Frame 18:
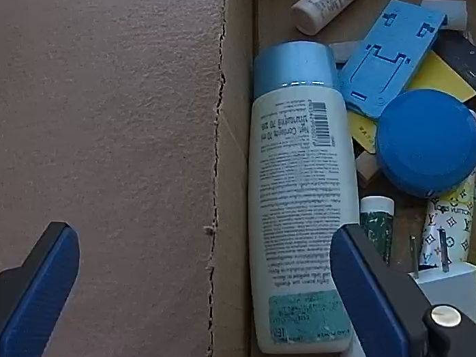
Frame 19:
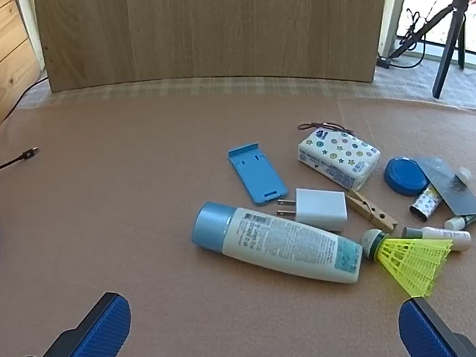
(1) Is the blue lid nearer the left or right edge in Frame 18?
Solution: Right.
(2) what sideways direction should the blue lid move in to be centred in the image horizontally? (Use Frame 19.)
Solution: Left.
